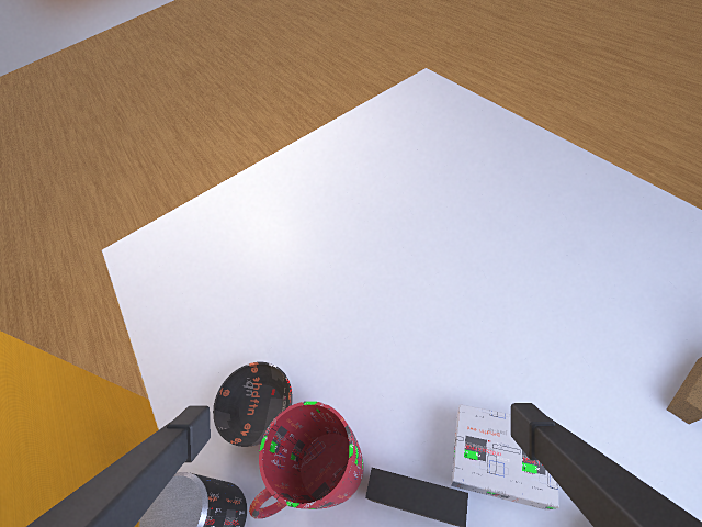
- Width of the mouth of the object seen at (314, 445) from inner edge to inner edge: 9 centimetres
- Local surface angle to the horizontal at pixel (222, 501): 90 degrees
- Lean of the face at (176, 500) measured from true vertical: 90 degrees
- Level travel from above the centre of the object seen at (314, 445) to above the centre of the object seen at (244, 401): 13 centimetres
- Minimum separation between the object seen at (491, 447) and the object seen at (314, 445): 10 centimetres
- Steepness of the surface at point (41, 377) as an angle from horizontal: 90 degrees
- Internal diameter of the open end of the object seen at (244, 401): 10 centimetres
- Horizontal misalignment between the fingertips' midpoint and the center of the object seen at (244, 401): 23 centimetres
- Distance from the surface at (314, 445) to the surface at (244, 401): 12 centimetres
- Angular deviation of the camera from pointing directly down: 36 degrees
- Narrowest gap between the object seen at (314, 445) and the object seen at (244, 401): 3 centimetres
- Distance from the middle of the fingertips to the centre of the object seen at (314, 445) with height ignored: 10 centimetres
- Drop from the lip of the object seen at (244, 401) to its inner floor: 3 centimetres
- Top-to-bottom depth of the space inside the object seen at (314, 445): 12 centimetres
